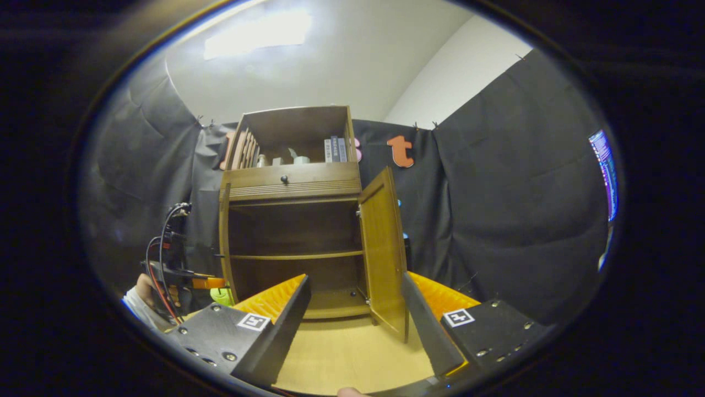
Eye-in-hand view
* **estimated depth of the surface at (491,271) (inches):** 29.9
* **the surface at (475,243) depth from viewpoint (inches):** 36.3
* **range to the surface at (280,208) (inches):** 26.7
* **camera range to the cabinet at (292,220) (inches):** 35.5
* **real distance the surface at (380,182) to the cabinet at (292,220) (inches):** 24.4
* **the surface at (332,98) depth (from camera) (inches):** 91.6
